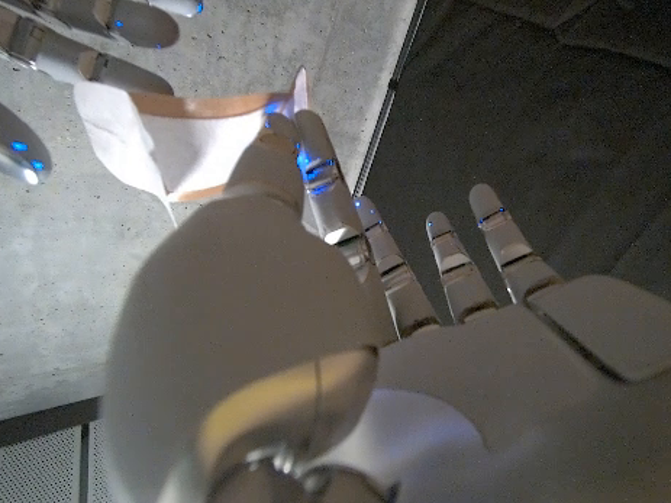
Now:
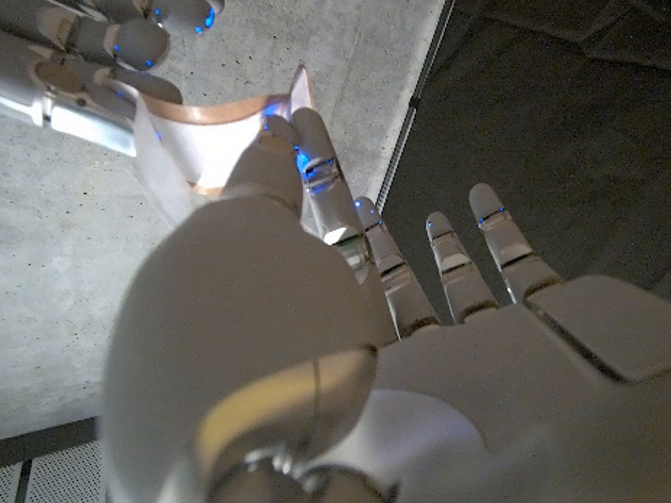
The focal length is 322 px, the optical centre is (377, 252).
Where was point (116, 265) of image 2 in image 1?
[83, 248]
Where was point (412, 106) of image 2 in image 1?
[391, 88]
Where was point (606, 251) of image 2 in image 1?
[573, 233]
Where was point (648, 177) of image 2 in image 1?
[613, 161]
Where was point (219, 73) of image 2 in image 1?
[190, 46]
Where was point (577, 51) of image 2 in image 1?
[551, 37]
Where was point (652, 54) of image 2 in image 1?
[620, 41]
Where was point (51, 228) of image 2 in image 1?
[10, 207]
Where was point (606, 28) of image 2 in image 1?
[578, 14]
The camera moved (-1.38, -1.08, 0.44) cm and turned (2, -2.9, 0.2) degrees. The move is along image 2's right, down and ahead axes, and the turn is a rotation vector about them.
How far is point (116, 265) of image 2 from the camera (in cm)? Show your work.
In image 1: (83, 248)
Lens distortion: small
Corrected for the turn = (83, 248) rotated by (-2, 2.9, -0.2) degrees = (112, 260)
Disparity in y = 260 - 265 = -5 px, too small to triangulate
Estimated depth ≈ 86.1 cm
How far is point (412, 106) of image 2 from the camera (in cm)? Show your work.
In image 1: (391, 88)
Lens distortion: small, but non-square pixels can throw off triangulation
Estimated depth ≈ 92.4 cm
